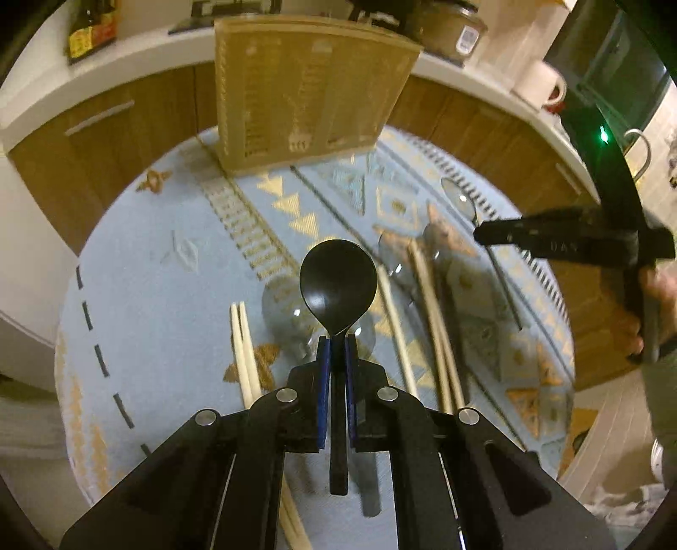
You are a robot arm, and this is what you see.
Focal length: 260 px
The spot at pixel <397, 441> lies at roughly 63 mm from the camera.
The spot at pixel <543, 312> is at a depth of 257 mm.
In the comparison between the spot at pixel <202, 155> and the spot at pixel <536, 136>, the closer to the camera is the spot at pixel <202, 155>.
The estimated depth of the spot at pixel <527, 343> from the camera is 227 mm.
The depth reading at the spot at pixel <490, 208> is 311 mm.
